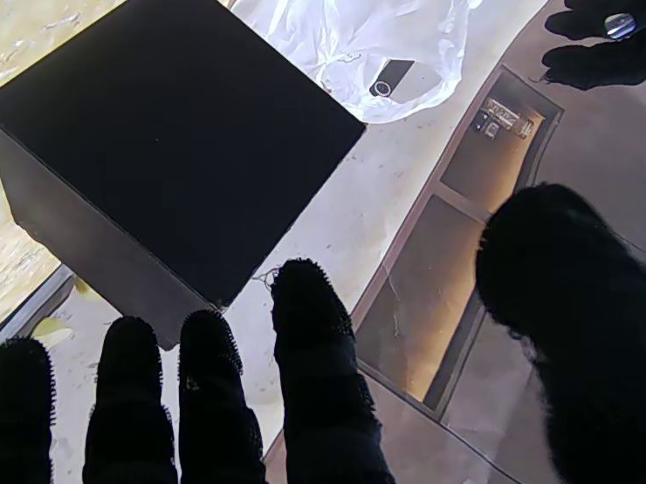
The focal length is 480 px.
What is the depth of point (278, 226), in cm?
23.4
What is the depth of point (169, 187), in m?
0.221
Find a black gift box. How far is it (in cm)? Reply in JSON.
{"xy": [168, 138], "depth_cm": 23.0}
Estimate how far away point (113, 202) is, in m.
0.212
